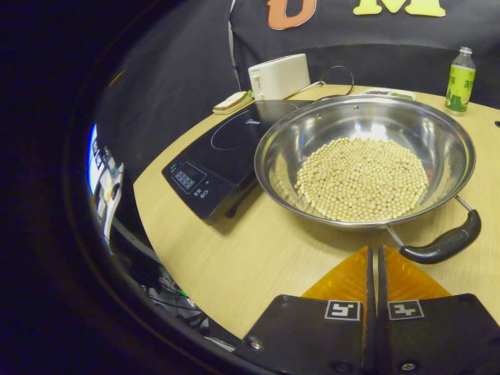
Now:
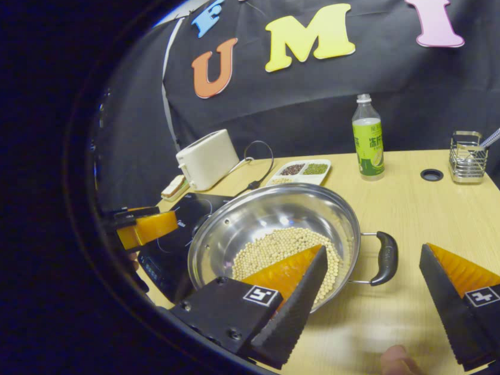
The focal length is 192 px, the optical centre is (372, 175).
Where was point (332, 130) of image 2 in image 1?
[413, 72]
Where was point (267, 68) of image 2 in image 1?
[355, 11]
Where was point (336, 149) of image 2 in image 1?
[414, 89]
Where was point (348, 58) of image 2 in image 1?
[438, 20]
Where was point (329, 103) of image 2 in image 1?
[415, 50]
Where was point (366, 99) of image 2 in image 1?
[468, 51]
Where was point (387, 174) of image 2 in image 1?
[467, 115]
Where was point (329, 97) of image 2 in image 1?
[416, 45]
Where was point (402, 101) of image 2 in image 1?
[481, 65]
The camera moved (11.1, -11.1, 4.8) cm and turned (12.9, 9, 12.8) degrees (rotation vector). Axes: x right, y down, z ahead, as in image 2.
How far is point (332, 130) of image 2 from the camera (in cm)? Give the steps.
In image 1: (413, 72)
Lens distortion: too large to triangulate
Depth ≈ 68.3 cm
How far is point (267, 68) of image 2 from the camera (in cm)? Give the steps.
In image 1: (355, 11)
Lens distortion: too large to triangulate
Depth ≈ 55.9 cm
